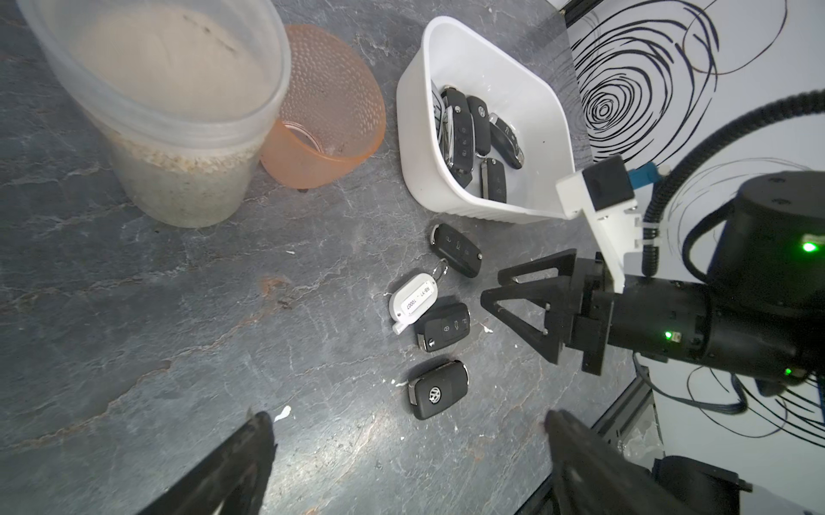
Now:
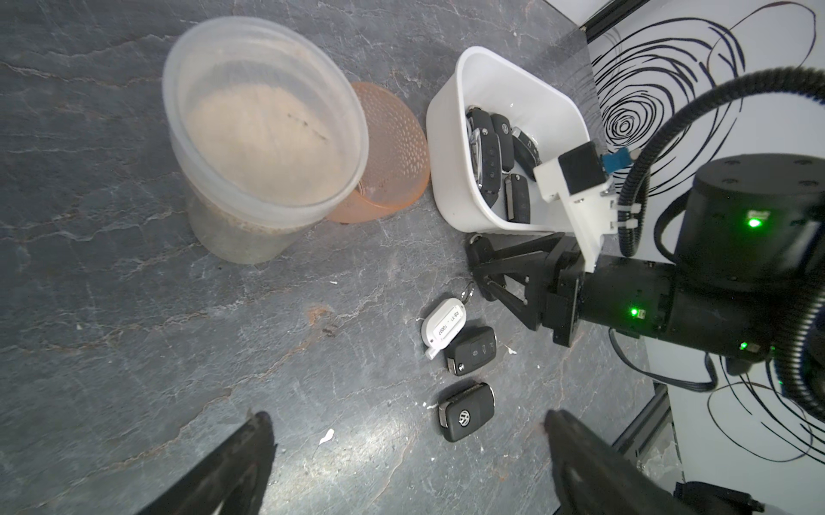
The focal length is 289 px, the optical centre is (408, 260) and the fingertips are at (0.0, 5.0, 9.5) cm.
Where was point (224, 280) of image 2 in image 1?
[162, 244]
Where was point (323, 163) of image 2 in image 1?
[234, 78]
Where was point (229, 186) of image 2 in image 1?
[107, 91]
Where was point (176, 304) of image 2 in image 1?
[104, 267]
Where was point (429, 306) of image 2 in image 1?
[398, 281]
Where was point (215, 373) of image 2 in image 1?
[151, 344]
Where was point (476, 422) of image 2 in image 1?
[447, 400]
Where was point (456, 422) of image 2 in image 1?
[425, 399]
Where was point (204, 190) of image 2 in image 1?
[90, 107]
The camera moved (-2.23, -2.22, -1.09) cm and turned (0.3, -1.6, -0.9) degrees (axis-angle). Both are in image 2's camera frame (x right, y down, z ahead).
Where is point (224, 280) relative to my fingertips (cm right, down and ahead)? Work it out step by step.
In image 1: (162, 244)
Lens distortion: small
Corrected for the turn = (162, 244) rotated by (-0.3, 1.6, 0.9) degrees = (176, 242)
Shift in x = 176 − 224 = -48 px
Pixels from centre = 176 − 408 = -232 px
Depth = (focal length × move right − pixels from centre × move ahead) / shift = (289 × (-2.23) − (-232) × (-1.09)) / (-48) = (-644.47 − 252.88) / (-48) = -897.35 / (-48) = 18.7 cm
Right of the camera = (x − centre x) × depth / focal length = (224 − 408) × 18.7 / 289 = -11.9 cm
Down from the camera = (y − centre y) × depth / focal length = (280 − 260) × 18.7 / 289 = 1.3 cm
Offset = (right, down, depth) − fingertips = (-11.9, 1.3, 18.7) − (0.0, 5.0, 9.5) = (-11.9, -3.7, 9.2) cm
Between the fingers? no
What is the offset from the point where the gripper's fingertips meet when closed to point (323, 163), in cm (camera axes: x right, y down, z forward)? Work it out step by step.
In image 1: (234, 78)
Lens distortion: small
Corrected for the turn = (234, 78) rotated by (-0.3, 1.6, 0.9) degrees = (248, 80)
Shift in y = 80 − 163 = -83 px
Pixels from centre = 80 − 260 = -180 px
Depth = (focal length × move down − pixels from centre × move ahead) / shift = (289 × (-2.22) − (-180) × (-1.09)) / (-83) = (-641.58 − 196.2) / (-83) = -837.78 / (-83) = 10.1 cm
Right of the camera ≈ -3.0 cm
Down from the camera ≈ -3.2 cm
Offset = (right, down, depth) − fingertips = (-3.0, -3.2, 10.1) − (0.0, 5.0, 9.5) = (-3.0, -8.2, 0.6) cm
Between the fingers? no
